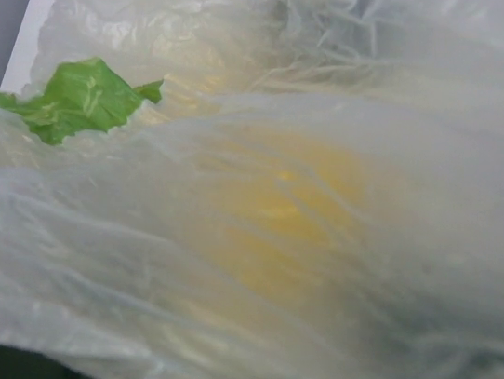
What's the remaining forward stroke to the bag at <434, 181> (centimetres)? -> Approx. 4.3 centimetres
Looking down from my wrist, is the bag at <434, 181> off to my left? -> No
